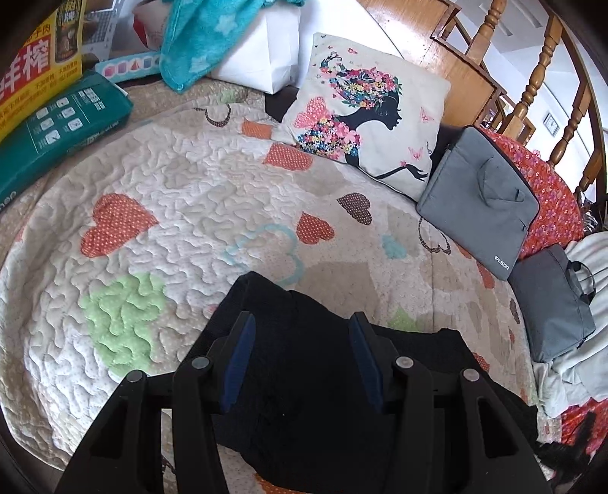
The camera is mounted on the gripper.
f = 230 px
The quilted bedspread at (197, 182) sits 0.285m from the camera.
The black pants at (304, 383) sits 0.148m from the camera.
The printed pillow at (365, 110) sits 0.398m from the camera.
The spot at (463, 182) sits 0.438m from the camera.
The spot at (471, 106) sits 0.453m from the camera.
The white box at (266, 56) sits 0.406m from the camera.
